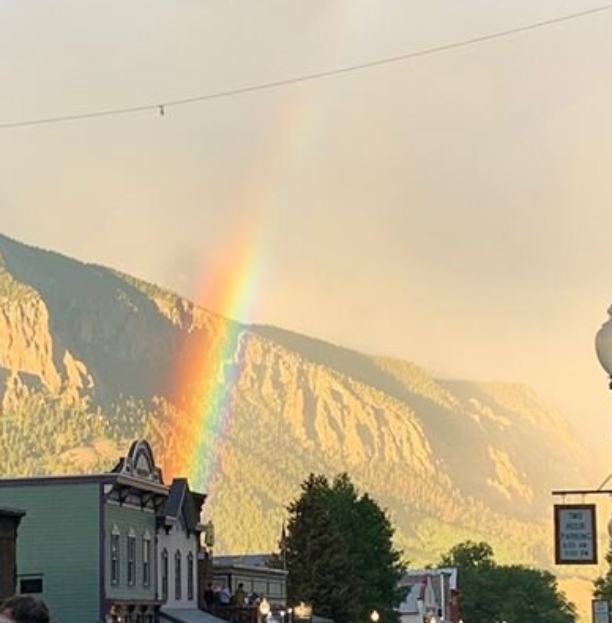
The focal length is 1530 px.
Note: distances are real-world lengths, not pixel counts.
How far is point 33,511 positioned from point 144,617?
7738mm

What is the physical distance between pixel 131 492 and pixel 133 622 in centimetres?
569

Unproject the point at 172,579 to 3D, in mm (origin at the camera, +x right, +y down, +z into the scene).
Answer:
(-6505, 13071, 75402)

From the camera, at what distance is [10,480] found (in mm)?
68044

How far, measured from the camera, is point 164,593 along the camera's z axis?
242ft

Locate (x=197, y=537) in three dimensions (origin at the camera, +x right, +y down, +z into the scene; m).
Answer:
(-5.59, 11.66, 79.84)

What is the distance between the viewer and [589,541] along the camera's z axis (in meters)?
25.0

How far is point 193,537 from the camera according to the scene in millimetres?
79397

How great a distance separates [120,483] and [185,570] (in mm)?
12032

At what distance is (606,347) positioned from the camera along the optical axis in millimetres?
15228

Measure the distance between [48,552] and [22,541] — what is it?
4.82 feet

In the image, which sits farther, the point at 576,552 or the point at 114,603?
the point at 114,603

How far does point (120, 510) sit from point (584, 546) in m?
45.7

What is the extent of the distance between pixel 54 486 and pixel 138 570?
5828 millimetres

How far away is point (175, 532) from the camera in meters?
76.3

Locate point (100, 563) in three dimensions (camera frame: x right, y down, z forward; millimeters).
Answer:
(-8669, 10613, 65039)

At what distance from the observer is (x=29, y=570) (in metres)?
66.1

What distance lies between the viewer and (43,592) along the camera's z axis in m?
65.5

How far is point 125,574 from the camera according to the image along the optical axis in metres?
68.0
